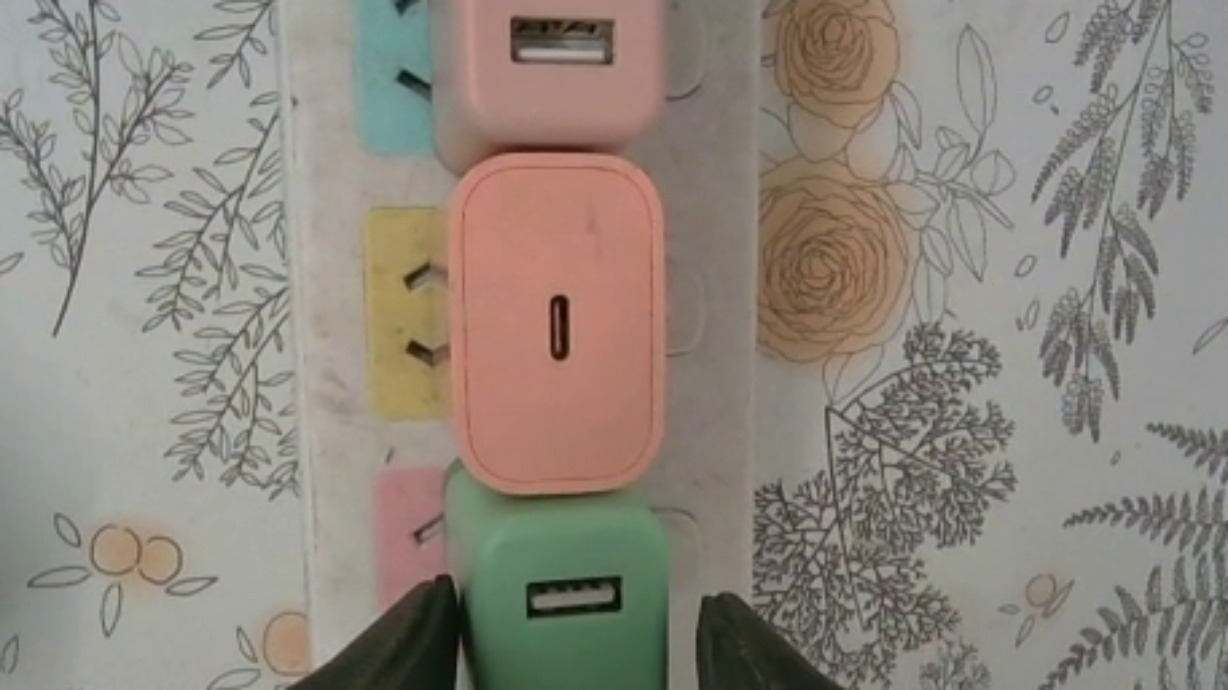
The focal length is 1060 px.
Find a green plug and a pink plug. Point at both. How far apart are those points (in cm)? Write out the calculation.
Green plug: at (562, 656), depth ≈ 13.7 cm
Pink plug: at (557, 323), depth ≈ 13.3 cm
Gap across the image ≈ 4.2 cm
Depth gap = 13.7 - 13.3 = 0.4 cm
Total distance = √(gap across the image² + depth gap²) = √(4.2² + 0.4²) = 4.2 cm
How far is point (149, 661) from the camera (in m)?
0.201
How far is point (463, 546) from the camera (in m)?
0.143
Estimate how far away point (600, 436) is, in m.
0.136
